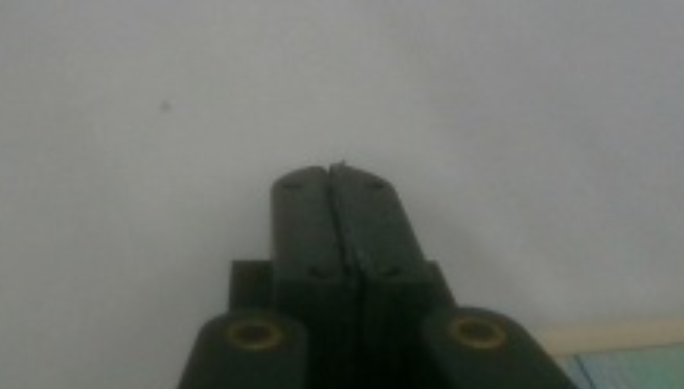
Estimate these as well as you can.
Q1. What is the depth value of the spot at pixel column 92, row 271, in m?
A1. 0.114 metres

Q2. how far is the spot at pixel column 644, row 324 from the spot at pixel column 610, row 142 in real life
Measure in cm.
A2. 3.2 centimetres

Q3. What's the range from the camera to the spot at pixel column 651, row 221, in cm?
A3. 12.4 centimetres

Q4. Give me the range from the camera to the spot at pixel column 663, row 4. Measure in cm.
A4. 13.6 centimetres

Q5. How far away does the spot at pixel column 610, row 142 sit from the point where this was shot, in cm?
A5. 12.7 centimetres

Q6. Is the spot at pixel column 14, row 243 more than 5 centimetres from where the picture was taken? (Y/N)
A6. Y

